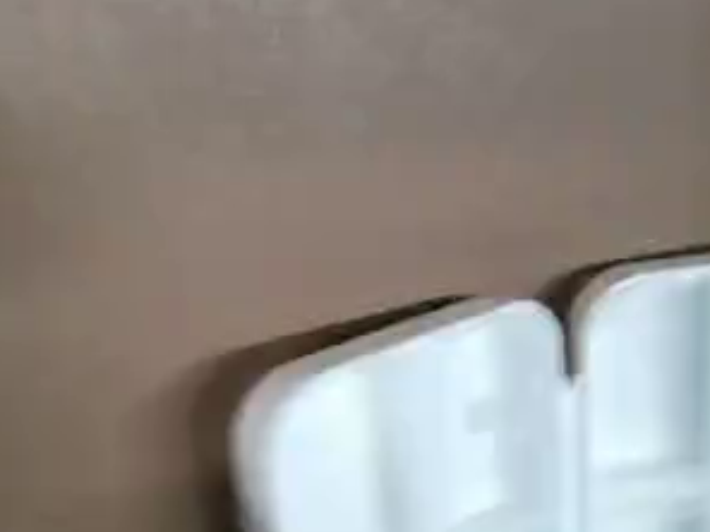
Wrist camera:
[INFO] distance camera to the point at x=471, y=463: 0.19 m
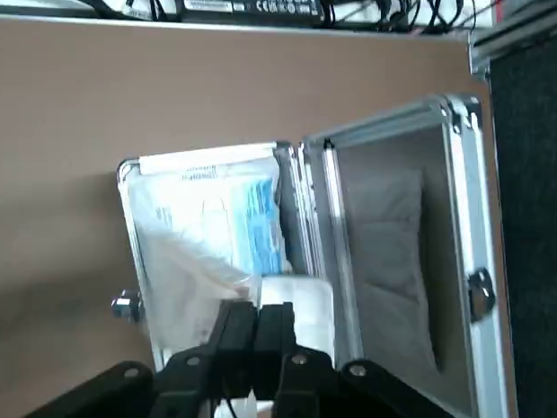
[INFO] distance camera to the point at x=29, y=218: 0.35 m
